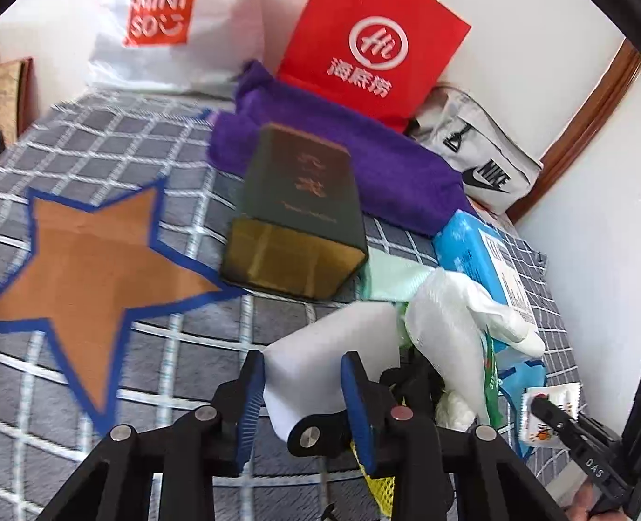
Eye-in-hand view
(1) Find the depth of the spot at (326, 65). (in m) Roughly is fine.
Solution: 0.35 m
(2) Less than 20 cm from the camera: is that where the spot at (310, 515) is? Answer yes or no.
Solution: Yes
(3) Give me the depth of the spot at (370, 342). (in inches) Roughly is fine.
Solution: 6 in
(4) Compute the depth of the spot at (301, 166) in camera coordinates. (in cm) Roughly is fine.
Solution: 18 cm
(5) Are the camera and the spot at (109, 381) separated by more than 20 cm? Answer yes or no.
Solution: No
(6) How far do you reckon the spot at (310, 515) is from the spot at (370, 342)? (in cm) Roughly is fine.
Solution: 10 cm
